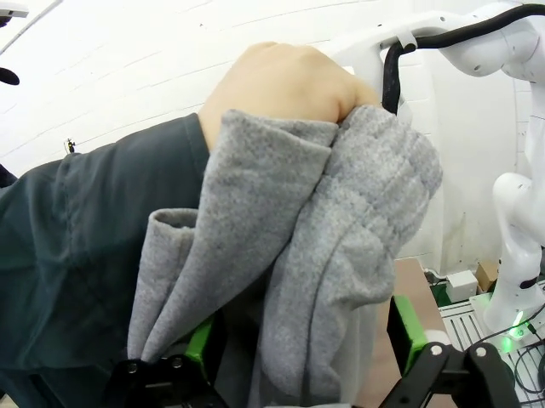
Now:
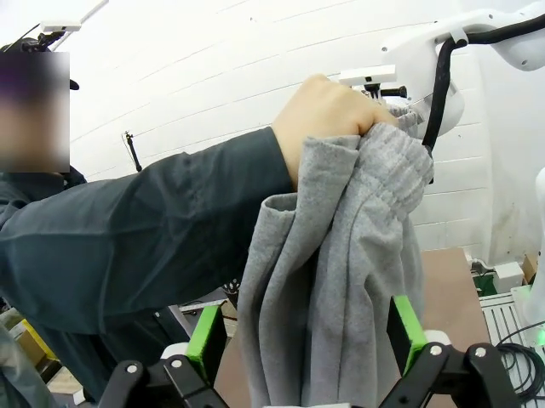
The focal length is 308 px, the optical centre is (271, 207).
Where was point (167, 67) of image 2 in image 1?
[114, 73]
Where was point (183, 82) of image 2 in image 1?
[129, 88]
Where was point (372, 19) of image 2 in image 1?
[325, 28]
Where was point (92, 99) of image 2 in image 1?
[38, 104]
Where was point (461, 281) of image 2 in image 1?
[419, 292]
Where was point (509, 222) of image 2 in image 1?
[460, 231]
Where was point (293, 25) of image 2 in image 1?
[244, 33]
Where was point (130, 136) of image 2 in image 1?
[72, 144]
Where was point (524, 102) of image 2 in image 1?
[476, 113]
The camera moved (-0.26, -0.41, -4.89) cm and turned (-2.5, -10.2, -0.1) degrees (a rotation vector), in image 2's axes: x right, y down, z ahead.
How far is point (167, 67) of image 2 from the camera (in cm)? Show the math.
Match in image 1: (114, 73)
Lens distortion: too large to triangulate
Depth ≈ 177.3 cm
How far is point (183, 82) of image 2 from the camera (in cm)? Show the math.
Match in image 1: (129, 88)
Lens distortion: too large to triangulate
Depth ≈ 178.4 cm
